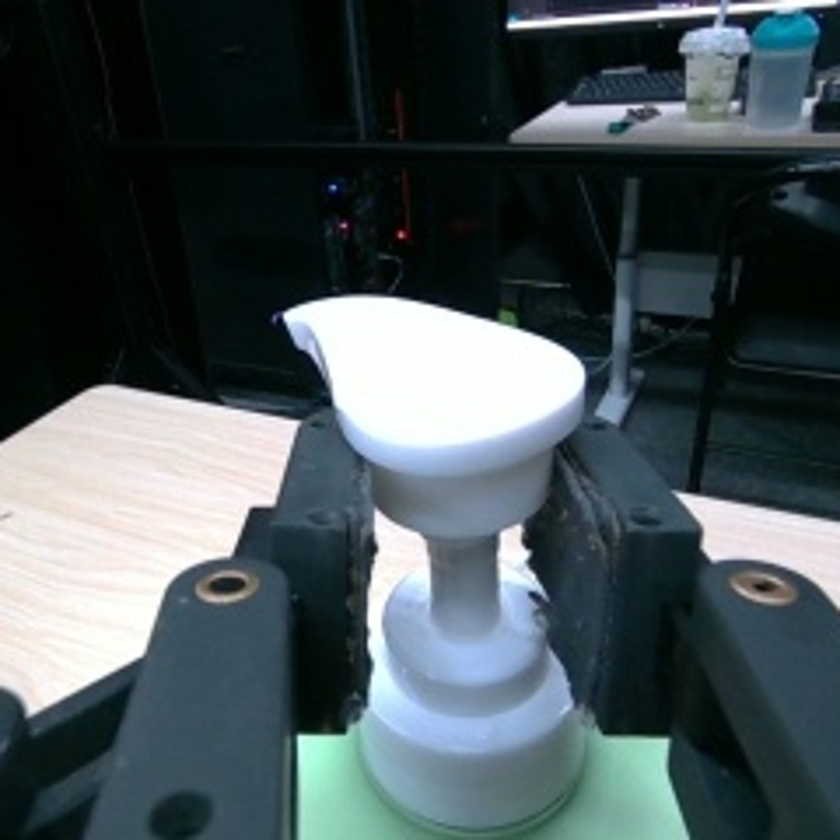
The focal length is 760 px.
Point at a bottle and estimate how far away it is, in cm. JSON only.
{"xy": [789, 36], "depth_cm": 106.3}
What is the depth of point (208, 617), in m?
0.07
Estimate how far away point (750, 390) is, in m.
1.88
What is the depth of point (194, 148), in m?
1.40
